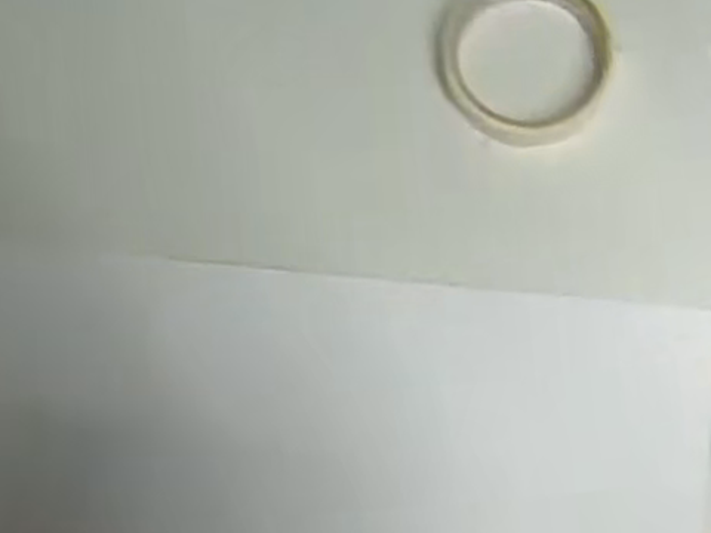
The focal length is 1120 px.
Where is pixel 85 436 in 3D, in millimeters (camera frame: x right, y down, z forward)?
(-144, 93, 642)

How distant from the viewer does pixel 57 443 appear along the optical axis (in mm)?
638

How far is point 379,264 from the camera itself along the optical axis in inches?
28.06

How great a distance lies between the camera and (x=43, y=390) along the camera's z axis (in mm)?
636

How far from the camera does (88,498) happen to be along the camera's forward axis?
25.26 inches

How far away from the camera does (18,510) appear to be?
0.629 metres

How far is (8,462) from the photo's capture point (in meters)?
0.628

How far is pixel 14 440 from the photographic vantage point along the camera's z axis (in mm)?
629

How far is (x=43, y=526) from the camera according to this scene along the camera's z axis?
0.633 m

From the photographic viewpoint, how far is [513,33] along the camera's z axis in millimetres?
590
